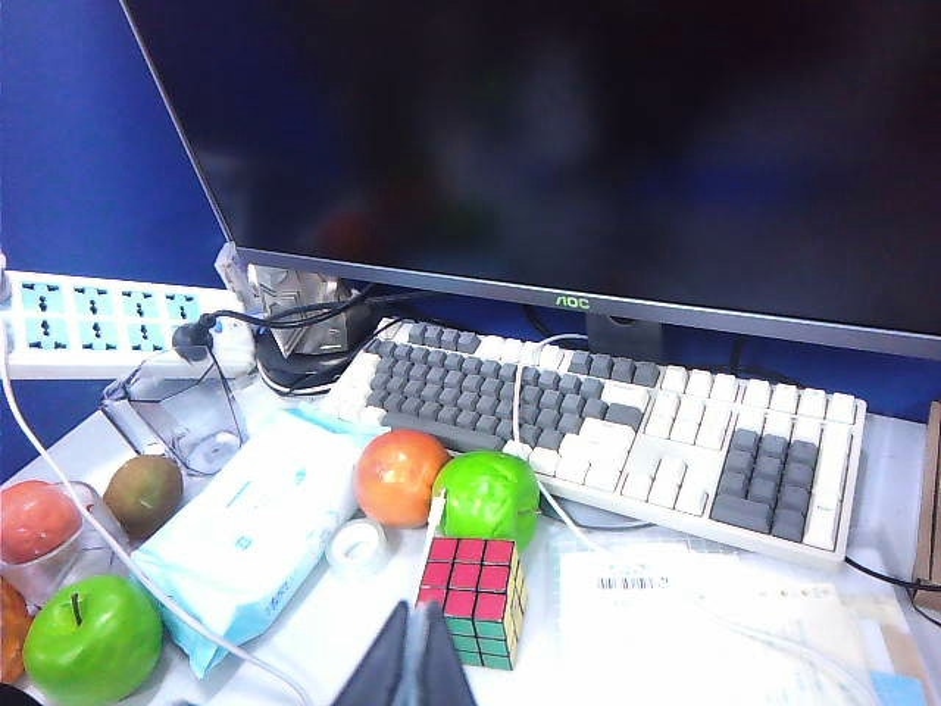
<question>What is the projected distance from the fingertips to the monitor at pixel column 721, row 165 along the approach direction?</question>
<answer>The monitor at pixel column 721, row 165 is 0.285 metres ahead.</answer>
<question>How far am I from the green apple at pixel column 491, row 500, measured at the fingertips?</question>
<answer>My estimate: 0.370 metres.</answer>
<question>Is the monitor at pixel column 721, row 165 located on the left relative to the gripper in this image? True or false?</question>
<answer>False</answer>
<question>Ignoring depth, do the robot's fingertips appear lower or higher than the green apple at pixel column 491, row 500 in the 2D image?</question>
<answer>In the 2D image, the robot's fingertips appear lower than the green apple at pixel column 491, row 500.</answer>
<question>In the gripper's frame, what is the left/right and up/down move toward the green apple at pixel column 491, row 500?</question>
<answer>You'd move 0.012 metres right and 0.246 metres down.</answer>
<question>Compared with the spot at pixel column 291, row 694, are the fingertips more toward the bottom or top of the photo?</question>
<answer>The fingertips are closer to the top edge than the spot at pixel column 291, row 694.</answer>
